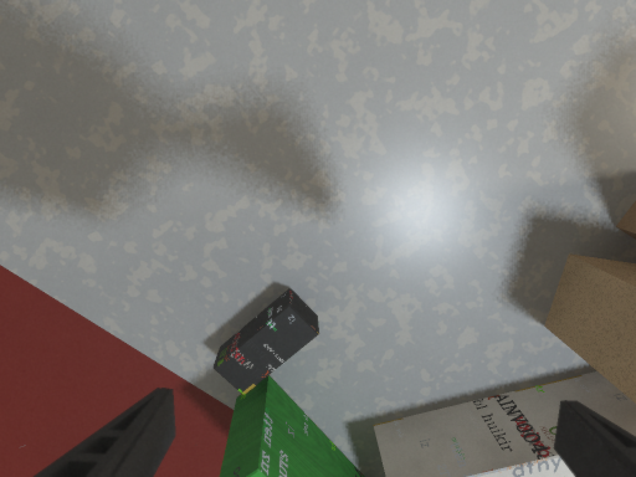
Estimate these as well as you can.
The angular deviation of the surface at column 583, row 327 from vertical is 0 degrees.
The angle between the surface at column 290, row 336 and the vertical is 90 degrees.
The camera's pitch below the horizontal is 74 degrees.
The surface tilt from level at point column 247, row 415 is 90 degrees.
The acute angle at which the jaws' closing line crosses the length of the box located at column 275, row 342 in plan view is 42 degrees.
